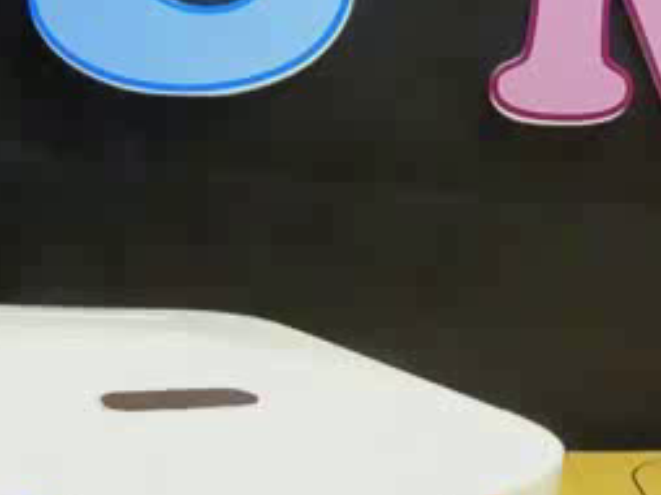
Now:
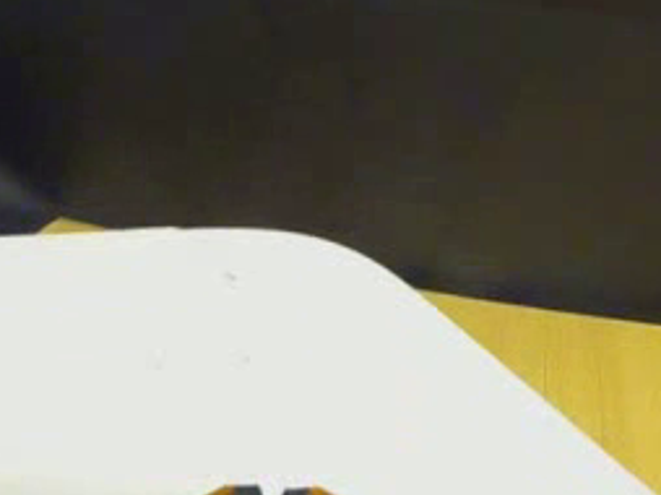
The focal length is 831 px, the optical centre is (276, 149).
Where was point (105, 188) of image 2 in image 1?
hidden
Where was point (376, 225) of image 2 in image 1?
hidden
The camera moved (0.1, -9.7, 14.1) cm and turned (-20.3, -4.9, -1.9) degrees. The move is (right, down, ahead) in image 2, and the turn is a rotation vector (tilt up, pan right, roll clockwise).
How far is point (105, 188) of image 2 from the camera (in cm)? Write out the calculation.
Same point in image 1: hidden, so can't triangulate
Depth by eye ≈ 64.7 cm
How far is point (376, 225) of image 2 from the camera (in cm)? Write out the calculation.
Same point in image 1: hidden, so can't triangulate
Depth by eye ≈ 60.3 cm
